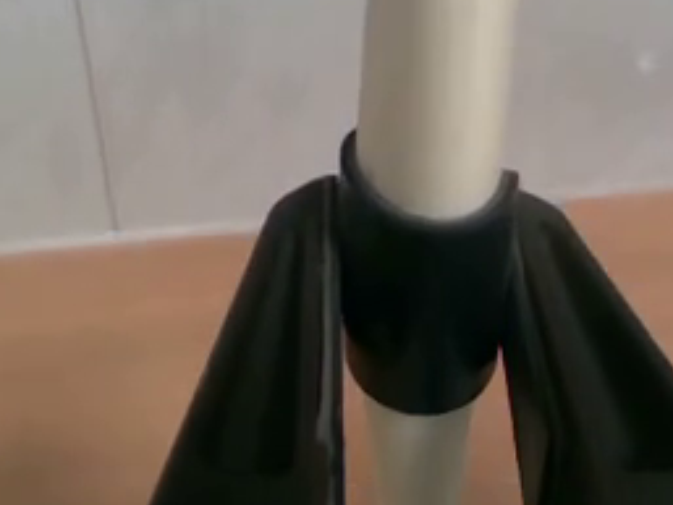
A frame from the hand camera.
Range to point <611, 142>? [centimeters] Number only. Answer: 79.2
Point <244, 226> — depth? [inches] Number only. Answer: 28.3
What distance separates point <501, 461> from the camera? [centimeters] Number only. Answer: 46.8
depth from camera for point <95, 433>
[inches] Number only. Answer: 20.6
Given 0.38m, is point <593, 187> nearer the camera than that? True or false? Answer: false
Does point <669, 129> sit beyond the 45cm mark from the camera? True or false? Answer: true
